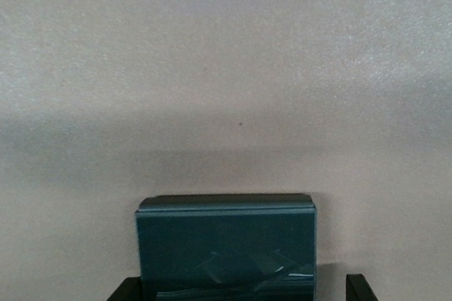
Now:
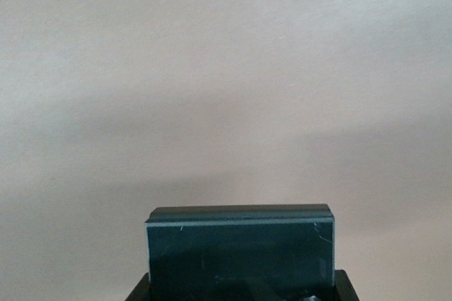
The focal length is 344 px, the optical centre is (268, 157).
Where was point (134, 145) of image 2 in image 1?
[403, 87]
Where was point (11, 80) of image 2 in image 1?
out of view
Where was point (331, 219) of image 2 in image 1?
moved
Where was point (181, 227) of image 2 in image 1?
moved
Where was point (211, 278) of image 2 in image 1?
moved
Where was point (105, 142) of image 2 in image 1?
[357, 72]
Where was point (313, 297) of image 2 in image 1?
moved
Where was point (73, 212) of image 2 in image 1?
[267, 187]
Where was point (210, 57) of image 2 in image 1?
out of view
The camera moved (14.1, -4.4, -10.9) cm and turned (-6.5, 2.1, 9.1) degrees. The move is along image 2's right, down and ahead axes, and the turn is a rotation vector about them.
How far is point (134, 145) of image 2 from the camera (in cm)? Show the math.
In image 1: (403, 87)
Lens distortion: small
With the camera's turn undone = (403, 87) rotated by (6.5, -2.1, -9.1) degrees = (377, 26)
Shift in x = 377 - 134 = 243 px
Pixels from centre = 377 - 268 = 109 px
Depth = (focal length * move right - pixels from centre * move ahead) / shift = (344 * 14.1 - 109 * (-10.9)) / 243 = (4850.4 - (-1188.1)) / 243 = 6038.5 / 243 = 24.8 cm
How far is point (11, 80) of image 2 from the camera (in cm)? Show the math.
In image 1: out of view, so can't triangulate
Estimated depth ≈ 22.9 cm
